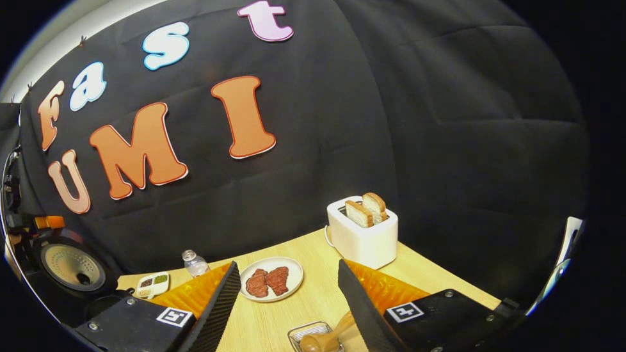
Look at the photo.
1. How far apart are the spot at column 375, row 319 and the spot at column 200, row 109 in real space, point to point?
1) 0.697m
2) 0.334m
1)
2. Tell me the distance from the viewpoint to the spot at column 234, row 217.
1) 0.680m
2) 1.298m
1)
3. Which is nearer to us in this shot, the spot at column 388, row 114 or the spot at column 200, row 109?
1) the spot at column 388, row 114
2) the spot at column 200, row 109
2)
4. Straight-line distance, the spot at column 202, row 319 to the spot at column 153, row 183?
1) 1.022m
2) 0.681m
2)
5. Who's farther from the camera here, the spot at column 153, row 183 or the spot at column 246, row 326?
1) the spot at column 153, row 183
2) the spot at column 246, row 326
1)
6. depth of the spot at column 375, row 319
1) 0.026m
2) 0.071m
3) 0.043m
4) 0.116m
2)
